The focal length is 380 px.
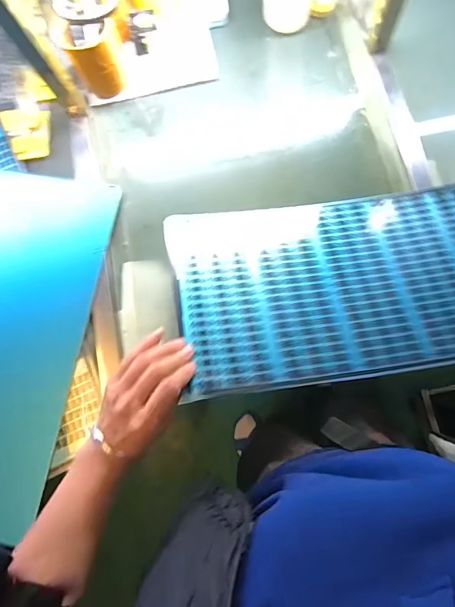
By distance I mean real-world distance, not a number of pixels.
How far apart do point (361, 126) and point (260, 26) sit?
26.2cm

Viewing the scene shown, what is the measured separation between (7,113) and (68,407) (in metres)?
0.48

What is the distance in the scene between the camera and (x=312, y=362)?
41.9 cm

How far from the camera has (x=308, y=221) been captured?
0.53 meters

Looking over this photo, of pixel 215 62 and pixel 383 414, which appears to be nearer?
pixel 215 62

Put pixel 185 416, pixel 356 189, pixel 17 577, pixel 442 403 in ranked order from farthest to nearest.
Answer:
pixel 185 416
pixel 442 403
pixel 356 189
pixel 17 577

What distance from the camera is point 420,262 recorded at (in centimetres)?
49.6

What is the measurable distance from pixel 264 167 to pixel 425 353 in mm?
367

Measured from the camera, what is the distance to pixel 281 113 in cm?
60.2

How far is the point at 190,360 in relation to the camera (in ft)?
1.31

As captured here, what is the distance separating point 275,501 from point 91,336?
380 millimetres

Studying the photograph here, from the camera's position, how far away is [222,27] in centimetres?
62.6

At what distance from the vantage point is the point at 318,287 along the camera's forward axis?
47.4 centimetres

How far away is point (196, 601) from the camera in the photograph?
0.22 meters

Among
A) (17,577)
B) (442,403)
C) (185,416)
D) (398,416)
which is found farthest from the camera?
(185,416)

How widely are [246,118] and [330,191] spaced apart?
189mm

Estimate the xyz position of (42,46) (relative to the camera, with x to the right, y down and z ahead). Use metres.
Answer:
(-0.242, -0.342, 0.491)

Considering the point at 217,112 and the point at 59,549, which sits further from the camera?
the point at 217,112

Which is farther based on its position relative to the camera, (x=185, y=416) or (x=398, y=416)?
(x=185, y=416)

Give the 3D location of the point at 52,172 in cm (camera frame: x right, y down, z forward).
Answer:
(-27.3, -21.0, 60.3)

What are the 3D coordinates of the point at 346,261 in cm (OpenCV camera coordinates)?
(16.4, -6.0, 49.6)

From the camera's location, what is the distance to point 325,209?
1.779 feet

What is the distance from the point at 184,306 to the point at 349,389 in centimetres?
91.1
